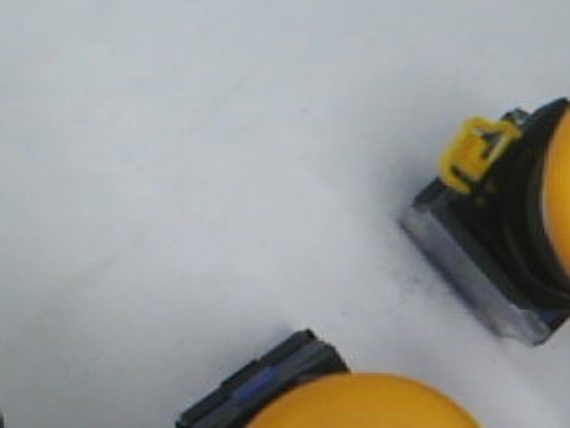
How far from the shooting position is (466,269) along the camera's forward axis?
0.582 ft

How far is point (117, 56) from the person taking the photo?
19.0cm

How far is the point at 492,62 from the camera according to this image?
20.0cm

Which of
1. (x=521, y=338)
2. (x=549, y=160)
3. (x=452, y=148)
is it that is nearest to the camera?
(x=549, y=160)

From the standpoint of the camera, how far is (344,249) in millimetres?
192

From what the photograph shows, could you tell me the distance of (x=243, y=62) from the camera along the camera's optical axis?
193 millimetres

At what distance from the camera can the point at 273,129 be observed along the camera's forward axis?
0.193 m

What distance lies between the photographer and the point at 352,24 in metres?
0.197

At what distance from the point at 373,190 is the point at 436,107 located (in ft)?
0.072

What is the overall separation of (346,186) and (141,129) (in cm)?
4.2

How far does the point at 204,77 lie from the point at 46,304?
0.053 meters

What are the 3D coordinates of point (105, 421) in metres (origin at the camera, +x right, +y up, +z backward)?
(-0.033, -0.039, -0.183)

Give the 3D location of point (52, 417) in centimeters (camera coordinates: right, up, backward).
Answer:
(-4.3, -3.8, -18.1)

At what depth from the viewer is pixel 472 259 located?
0.172 metres

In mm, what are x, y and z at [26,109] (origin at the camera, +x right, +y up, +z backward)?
(-48, 20, -186)

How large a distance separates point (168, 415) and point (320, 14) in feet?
0.277

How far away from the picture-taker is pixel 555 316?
177 mm

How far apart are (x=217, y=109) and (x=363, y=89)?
0.098 ft

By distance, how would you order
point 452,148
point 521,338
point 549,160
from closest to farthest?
point 549,160
point 452,148
point 521,338

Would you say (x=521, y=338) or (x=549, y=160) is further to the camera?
(x=521, y=338)

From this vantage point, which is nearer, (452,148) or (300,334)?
(452,148)

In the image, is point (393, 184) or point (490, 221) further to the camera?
point (393, 184)

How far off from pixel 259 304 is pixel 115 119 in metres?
0.045
